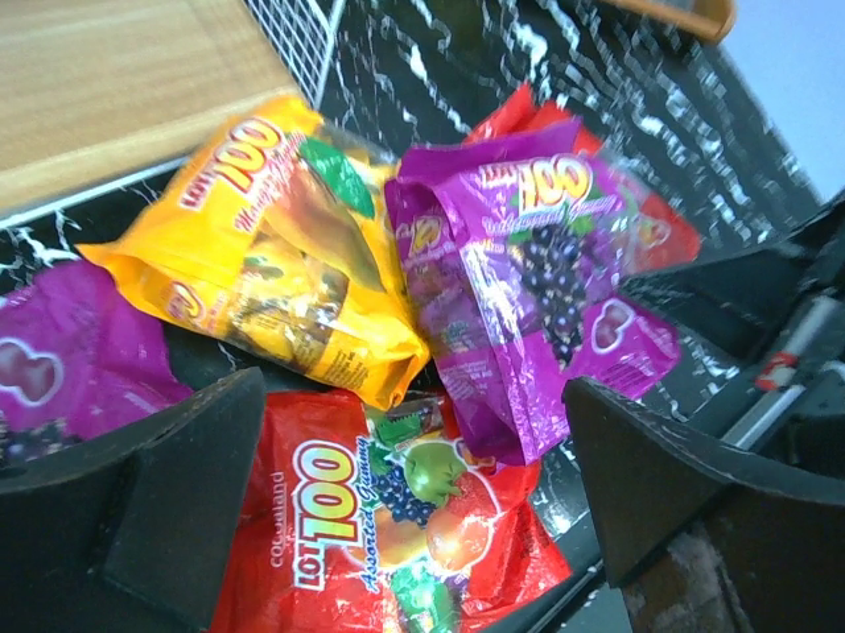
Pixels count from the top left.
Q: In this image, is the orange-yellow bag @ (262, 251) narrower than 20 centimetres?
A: Yep.
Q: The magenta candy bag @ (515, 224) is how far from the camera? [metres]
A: 0.269 metres.
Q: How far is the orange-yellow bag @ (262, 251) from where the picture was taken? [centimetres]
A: 24.1 centimetres.
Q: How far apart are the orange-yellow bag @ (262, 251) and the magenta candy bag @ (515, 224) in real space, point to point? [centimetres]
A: 12.8 centimetres.
